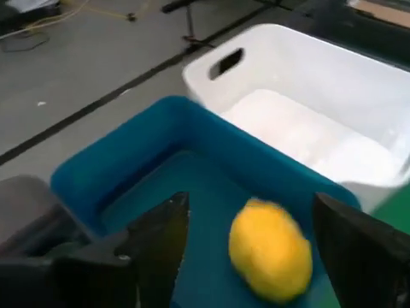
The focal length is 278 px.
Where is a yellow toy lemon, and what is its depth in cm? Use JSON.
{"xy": [271, 248], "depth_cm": 18.4}
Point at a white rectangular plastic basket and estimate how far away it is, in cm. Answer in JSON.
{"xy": [336, 111], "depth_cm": 30.5}
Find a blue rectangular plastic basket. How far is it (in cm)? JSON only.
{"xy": [135, 171], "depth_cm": 25.9}
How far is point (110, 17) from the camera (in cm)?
225.6
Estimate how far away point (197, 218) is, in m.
0.24
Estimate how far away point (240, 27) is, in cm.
209.9
